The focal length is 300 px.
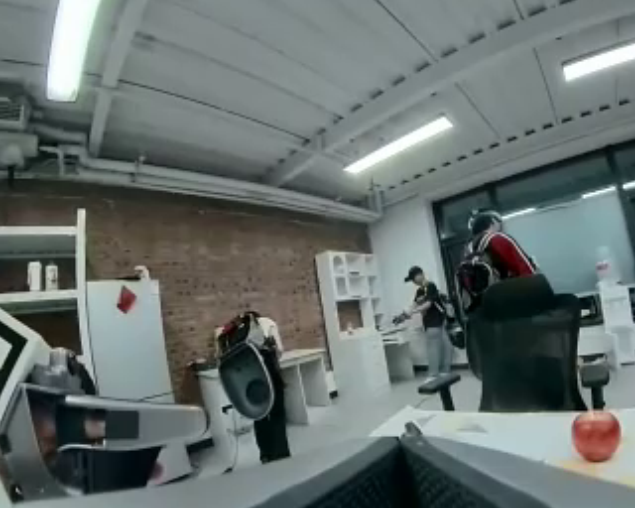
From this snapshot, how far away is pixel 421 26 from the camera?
1817 mm

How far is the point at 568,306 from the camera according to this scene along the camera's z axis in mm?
938

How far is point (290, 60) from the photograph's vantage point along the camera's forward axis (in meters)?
2.165

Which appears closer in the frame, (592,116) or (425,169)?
(592,116)

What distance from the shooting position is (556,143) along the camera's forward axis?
2.809 meters

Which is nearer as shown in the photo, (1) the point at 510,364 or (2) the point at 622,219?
(1) the point at 510,364

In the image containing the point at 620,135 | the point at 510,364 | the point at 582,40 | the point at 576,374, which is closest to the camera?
the point at 576,374

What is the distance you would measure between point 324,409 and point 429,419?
2.876 metres

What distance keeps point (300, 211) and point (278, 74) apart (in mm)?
1919

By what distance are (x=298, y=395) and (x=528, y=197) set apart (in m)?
3.797

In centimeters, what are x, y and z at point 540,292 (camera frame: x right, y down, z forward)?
(92.6, 14.8, 102.1)

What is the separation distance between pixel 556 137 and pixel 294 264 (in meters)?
3.654

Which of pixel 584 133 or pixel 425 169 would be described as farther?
pixel 425 169

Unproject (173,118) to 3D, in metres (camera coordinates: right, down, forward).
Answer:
(-1.322, -1.215, 2.636)

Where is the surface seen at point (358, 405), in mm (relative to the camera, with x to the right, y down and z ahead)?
(394, 1674, 3045)

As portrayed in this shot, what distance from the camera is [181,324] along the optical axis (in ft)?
9.387

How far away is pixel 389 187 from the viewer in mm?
4559

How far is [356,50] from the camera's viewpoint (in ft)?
6.827

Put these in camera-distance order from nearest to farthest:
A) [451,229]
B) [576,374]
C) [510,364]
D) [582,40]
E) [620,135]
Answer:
[576,374] → [510,364] → [582,40] → [620,135] → [451,229]

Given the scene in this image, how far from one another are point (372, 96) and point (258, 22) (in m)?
1.178

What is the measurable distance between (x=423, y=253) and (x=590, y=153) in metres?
2.697

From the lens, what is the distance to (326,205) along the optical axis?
3.939 metres

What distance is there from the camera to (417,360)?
3.900 m
